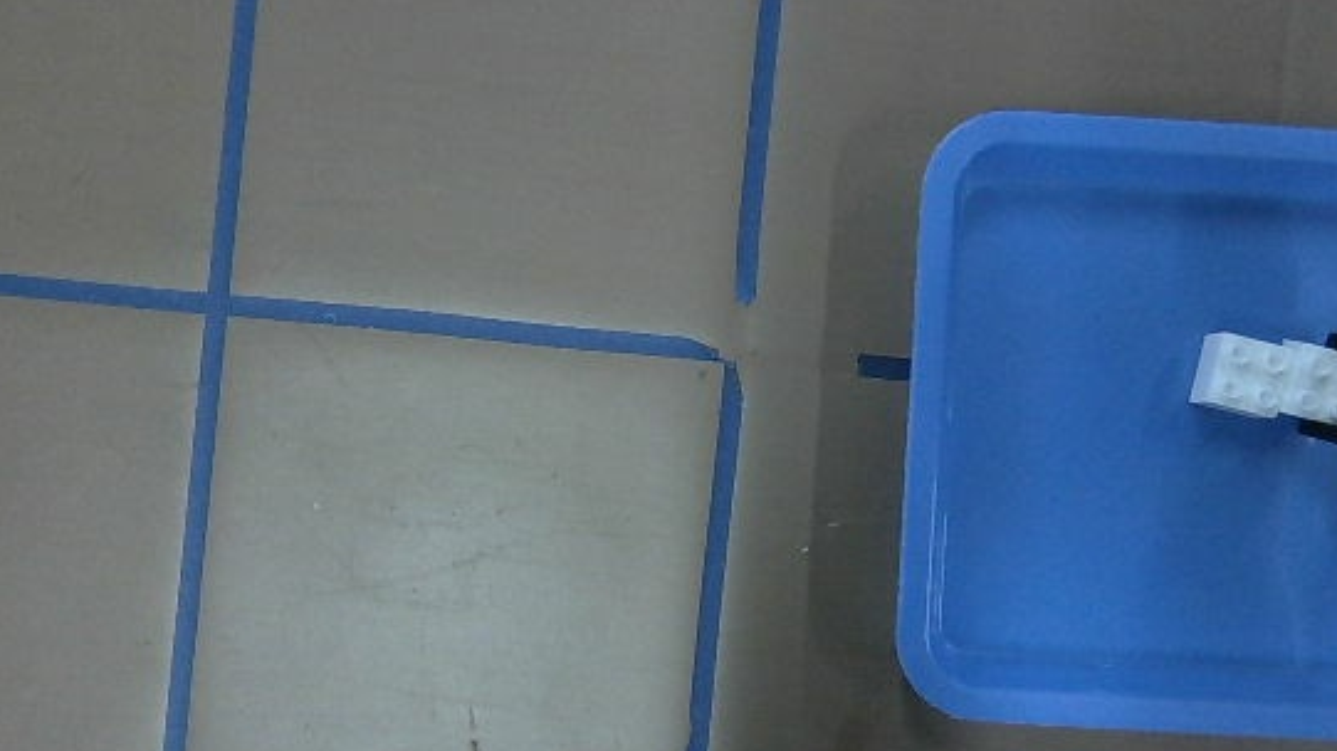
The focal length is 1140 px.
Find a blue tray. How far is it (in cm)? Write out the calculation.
Pixel: (1130, 557)
Edge pixels: (1186, 728), (1218, 124)
Size in pixels = √((1218 - 1186)² + (728 - 124)²) = 605 px
True size ≈ 26.1 cm
Distance = focal length · true size / size in pixels = 1140 · 26.1 / 605 = 49.2 cm
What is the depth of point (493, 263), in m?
0.53
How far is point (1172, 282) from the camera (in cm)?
52.4
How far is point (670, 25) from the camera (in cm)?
52.4
